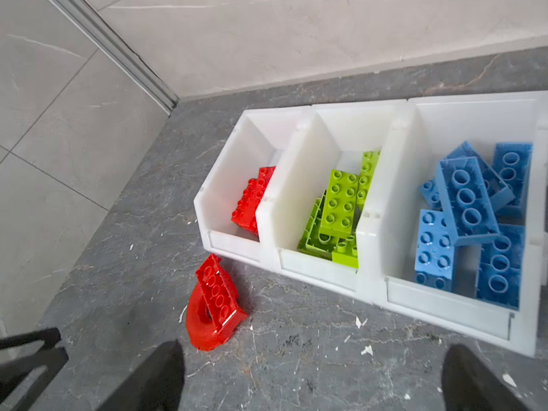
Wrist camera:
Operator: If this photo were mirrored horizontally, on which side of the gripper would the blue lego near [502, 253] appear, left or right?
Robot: left
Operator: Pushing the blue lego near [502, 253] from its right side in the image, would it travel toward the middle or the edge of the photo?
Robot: the middle
